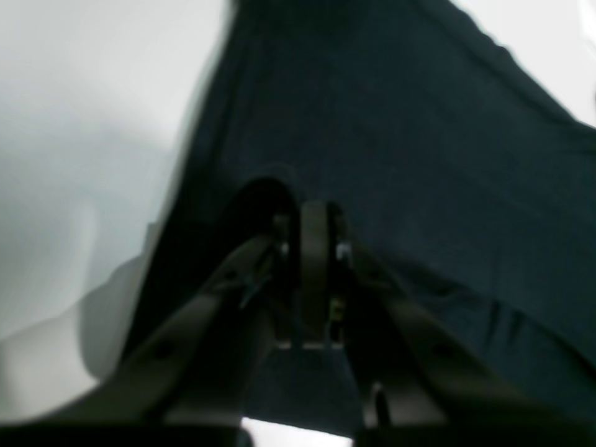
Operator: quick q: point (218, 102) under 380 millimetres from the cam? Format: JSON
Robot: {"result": true}
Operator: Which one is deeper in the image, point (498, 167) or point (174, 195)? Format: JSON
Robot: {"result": "point (498, 167)"}
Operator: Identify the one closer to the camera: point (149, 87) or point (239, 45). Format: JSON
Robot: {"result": "point (149, 87)"}
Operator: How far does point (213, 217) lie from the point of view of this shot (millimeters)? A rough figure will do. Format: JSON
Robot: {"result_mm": 157}
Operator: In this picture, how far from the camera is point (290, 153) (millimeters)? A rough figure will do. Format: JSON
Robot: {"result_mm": 192}
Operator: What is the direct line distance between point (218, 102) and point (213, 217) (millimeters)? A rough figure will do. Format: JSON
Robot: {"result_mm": 59}
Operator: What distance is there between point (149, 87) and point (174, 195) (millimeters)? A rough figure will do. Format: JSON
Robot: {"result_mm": 51}
